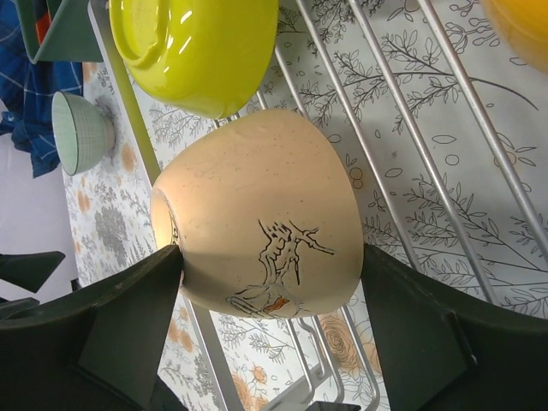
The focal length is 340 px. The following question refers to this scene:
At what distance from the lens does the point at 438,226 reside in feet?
0.579

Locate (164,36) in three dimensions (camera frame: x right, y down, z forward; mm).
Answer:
(-54, -85, 164)

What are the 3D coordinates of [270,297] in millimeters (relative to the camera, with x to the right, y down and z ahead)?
(-2, 36, 137)

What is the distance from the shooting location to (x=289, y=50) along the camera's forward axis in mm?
226

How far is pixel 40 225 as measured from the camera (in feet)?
2.439

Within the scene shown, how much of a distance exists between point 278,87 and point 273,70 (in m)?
0.013

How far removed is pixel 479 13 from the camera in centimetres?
14.7

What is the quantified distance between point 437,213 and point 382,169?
1.53 inches

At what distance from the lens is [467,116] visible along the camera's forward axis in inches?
6.22

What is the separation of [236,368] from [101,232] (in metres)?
0.389

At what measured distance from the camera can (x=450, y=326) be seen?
7.5 centimetres

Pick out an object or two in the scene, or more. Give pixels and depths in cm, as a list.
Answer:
- rack bars [391,77]: 13.8 cm
- beige bowl [257,196]: 13.3 cm

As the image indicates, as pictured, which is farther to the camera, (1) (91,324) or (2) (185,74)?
(2) (185,74)

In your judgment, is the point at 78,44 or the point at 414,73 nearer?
the point at 414,73

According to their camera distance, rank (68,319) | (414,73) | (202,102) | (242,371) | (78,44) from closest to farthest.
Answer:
(68,319) → (414,73) → (202,102) → (242,371) → (78,44)

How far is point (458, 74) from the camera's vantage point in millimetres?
118

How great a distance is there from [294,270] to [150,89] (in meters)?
0.136

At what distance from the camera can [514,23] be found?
3.53 inches
